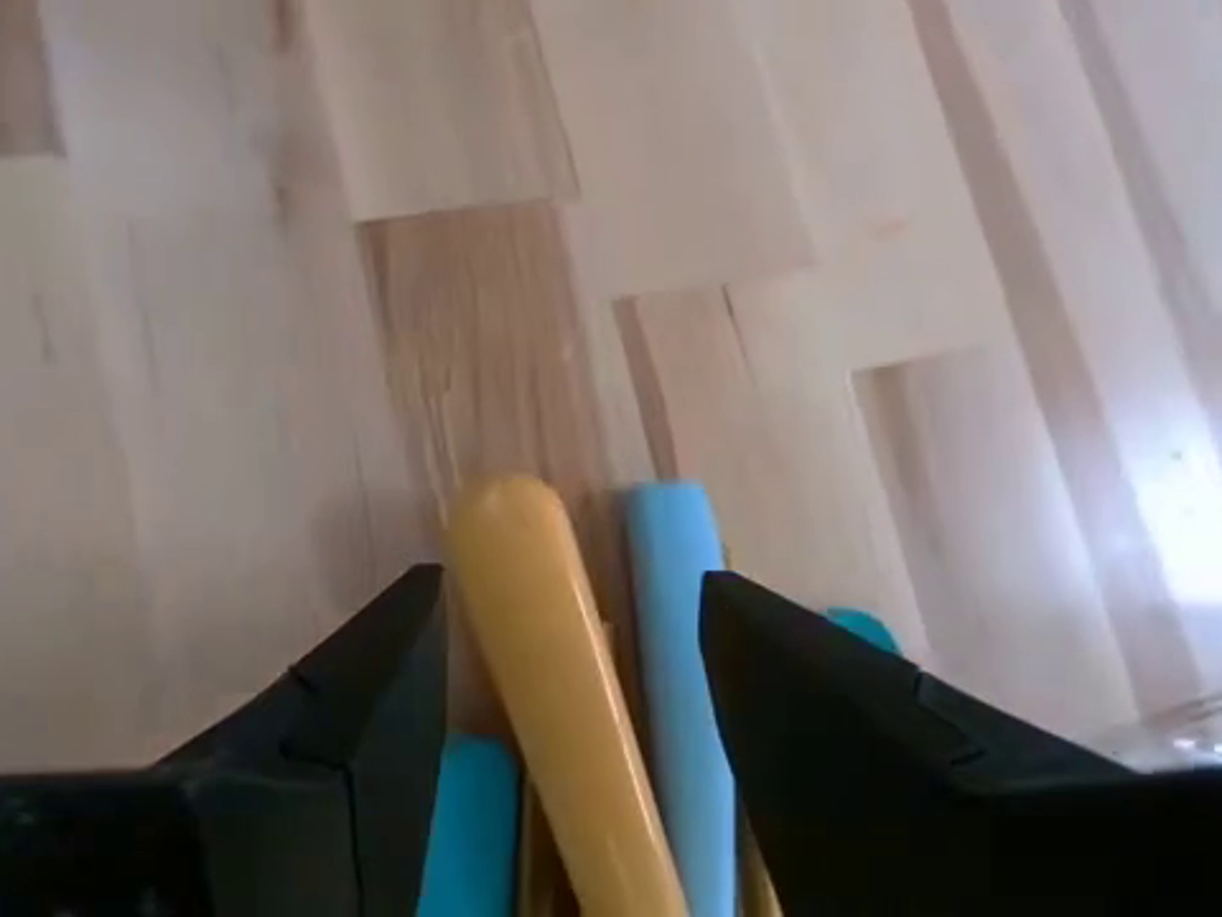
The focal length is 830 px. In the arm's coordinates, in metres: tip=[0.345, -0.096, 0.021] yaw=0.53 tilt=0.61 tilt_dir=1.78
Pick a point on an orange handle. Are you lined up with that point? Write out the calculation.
Orange handle: at (515, 556)
Going straight down, the gripper lands at: (566, 601)
Gap right in the picture ≈ -0.008 m
Gap up in the picture ≈ 0.007 m
Picture right, in the arm's axes = (cos(yaw), sin(yaw)) = (cos(0.53), sin(0.53)) = (0.863, 0.506)
Picture up, in the arm's axes = (-sin(yaw), cos(yaw)) = (-0.506, 0.863)
Move = gap right × picture right + gap up × picture up = -0.008 × (0.863, 0.506) + 0.007 × (-0.506, 0.863) = (-0.010, 0.002) m
New position = tip + move = (0.345, -0.096) + (-0.010, 0.002) = (0.335, -0.094) m
Distance to move = √((-0.010)² + 0.002²) = 0.010 m
Lined up (within 0.02 m)? 0.010 < 0.02, so yes
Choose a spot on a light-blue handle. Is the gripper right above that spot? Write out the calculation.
Light-blue handle: at (673, 538)
Going straight down, the gripper lands at: (566, 601)
Gap right in the picture ≈ 0.022 m
Gap up in the picture ≈ 0.012 m
Picture right, in the arm's axes = (cos(yaw), sin(yaw)) = (cos(0.53), sin(0.53)) = (0.863, 0.506)
Picture up, in the arm's axes = (-sin(yaw), cos(yaw)) = (-0.506, 0.863)
Move = gap right × picture right + gap up × picture up = 0.022 × (0.863, 0.506) + 0.012 × (-0.506, 0.863) = (0.013, 0.021) m
New position = tip + move = (0.345, -0.096) + (0.013, 0.021) = (0.358, -0.075) m
Distance to move = √(0.013² + 0.021²) = 0.025 m
Lined up (within 0.02 m)? 0.025 ≥ 0.02, so no
